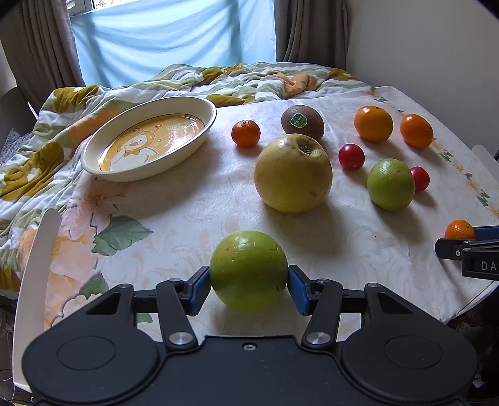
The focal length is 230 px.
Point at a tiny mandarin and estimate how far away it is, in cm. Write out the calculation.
Position in the image: (245, 134)
Edge pixels: (231, 133), (260, 133)
Apparent size = 260 - 231 = 29 px
Physical size: about 3.4 cm
Depth = focal length * physical size / apparent size = 230 * 3.4 / 29 = 27.0 cm
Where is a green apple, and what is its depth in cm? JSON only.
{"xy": [248, 265], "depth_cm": 12.0}
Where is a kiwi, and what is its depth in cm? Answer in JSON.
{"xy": [300, 119], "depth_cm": 25.0}
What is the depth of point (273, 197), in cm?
18.6
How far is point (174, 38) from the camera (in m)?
1.058
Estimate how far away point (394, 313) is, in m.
0.077
